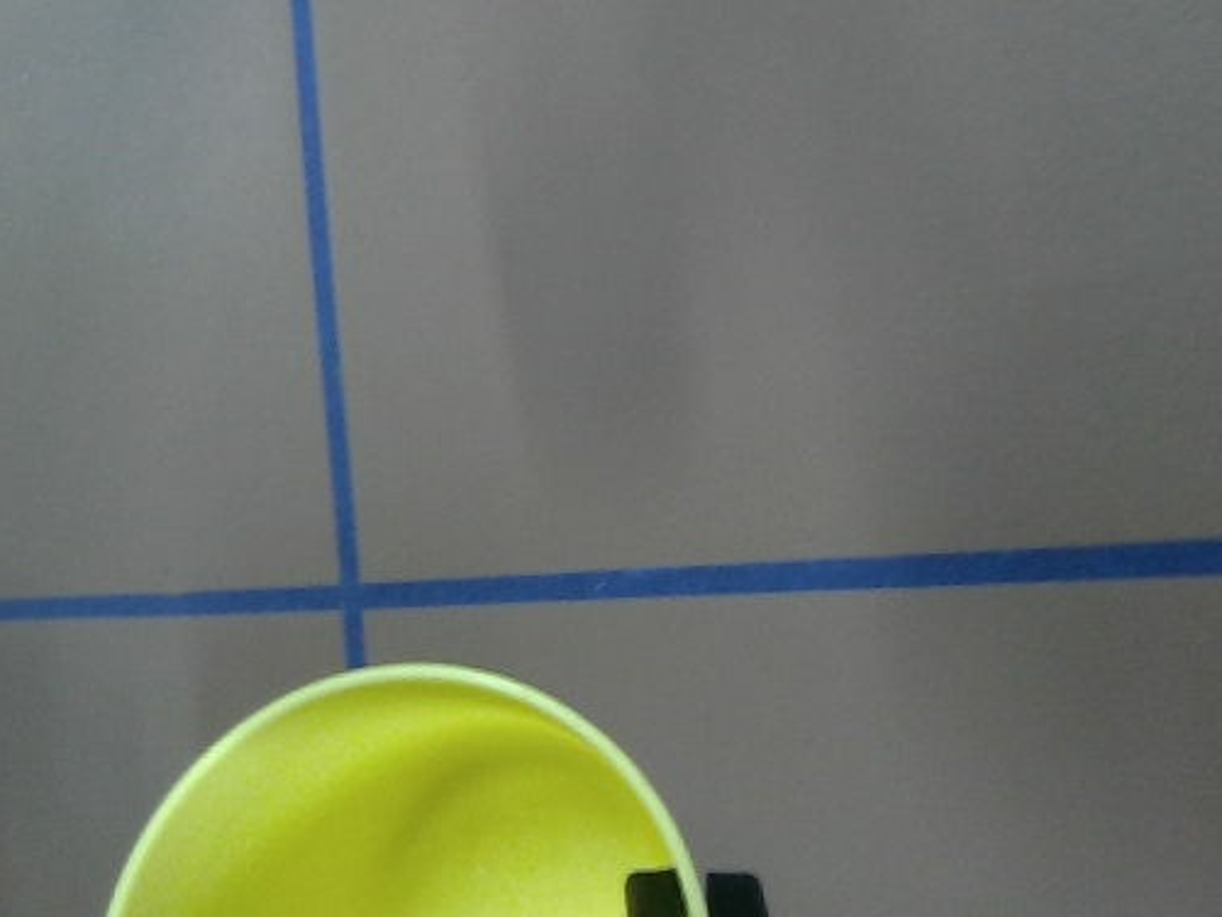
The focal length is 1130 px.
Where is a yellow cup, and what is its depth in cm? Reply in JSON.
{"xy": [389, 788], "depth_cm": 19.4}
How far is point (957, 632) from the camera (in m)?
0.335
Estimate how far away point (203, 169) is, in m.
0.482
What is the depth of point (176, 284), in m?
0.487
